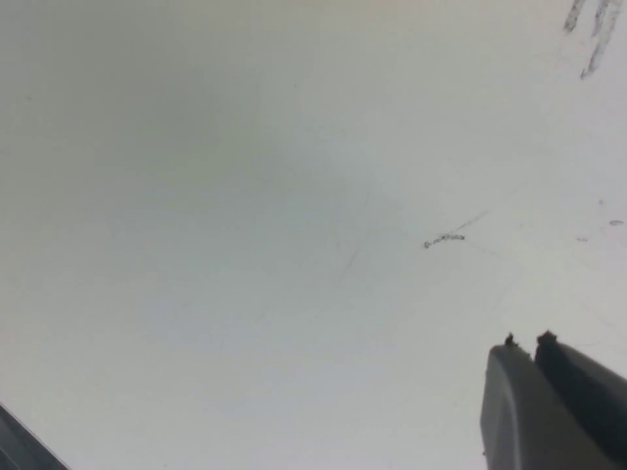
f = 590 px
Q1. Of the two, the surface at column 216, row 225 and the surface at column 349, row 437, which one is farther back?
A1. The surface at column 216, row 225 is the farther one.

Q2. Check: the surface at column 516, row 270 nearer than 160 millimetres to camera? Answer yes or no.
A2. No.

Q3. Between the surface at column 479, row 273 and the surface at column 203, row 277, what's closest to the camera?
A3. It's the surface at column 479, row 273.

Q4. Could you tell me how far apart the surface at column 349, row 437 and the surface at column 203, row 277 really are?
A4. 101 millimetres

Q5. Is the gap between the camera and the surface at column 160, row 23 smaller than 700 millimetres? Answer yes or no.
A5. Yes.

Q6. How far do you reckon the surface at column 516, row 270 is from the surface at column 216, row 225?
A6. They're about 138 millimetres apart.

